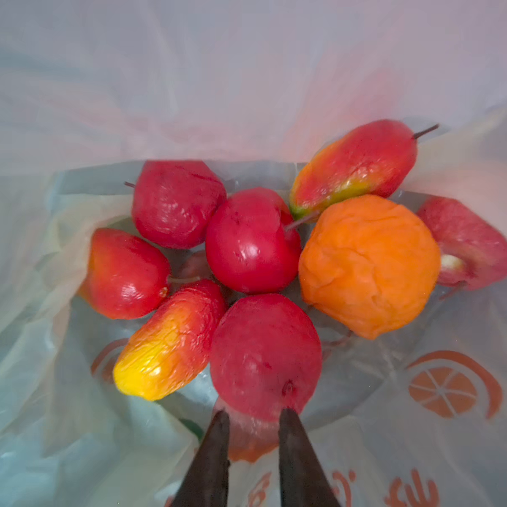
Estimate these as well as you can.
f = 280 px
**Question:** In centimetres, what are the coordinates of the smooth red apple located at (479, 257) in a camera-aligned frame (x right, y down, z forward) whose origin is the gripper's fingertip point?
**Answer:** (12.2, -5.2, 5.7)

